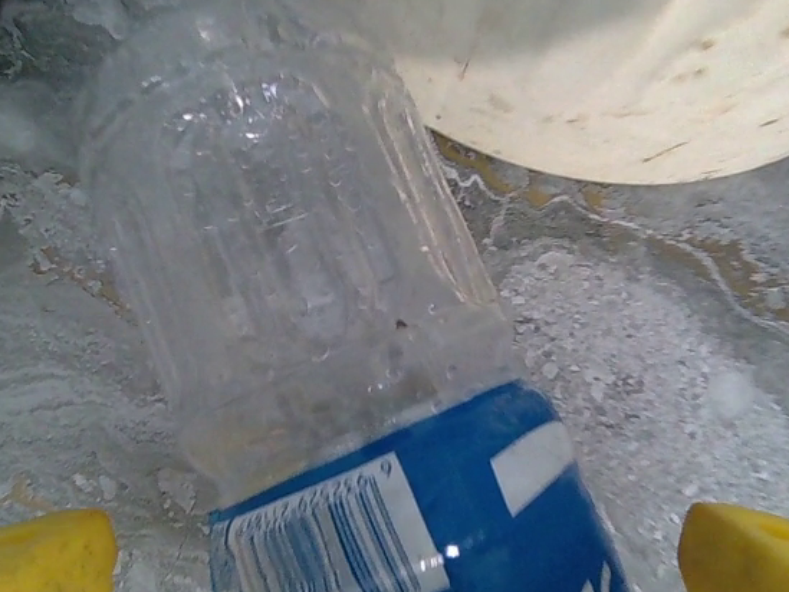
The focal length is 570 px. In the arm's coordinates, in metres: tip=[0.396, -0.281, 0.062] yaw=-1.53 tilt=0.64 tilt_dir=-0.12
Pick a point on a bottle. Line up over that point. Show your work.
Bottle: at (405, 526)
Going straight down, the gripper lands at: (394, 539)
Offset right in the picture: about -0.002 m
Offset up in the picture: about 0.005 m
Picture right, in the arm's axes = (cos(yaw), sin(yaw)) = (cos(-1.53), sin(-1.53)) = (0.041, -0.999)
Picture up, in the arm's axes = (-sin(yaw), cos(yaw)) = (0.999, 0.041)
Move = offset right * picture right + offset up * picture up = -0.002 * (0.041, -0.999) + 0.005 * (0.999, 0.041) = (0.005, 0.002) m
New position = tip + move = (0.396, -0.281) + (0.005, 0.002) = (0.401, -0.279) m
Length of the move = sqrt(0.005^2 + 0.002^2) = 0.005 m
Lined up before moving (within 0.02 m)? 0.005 < 0.02, so yes
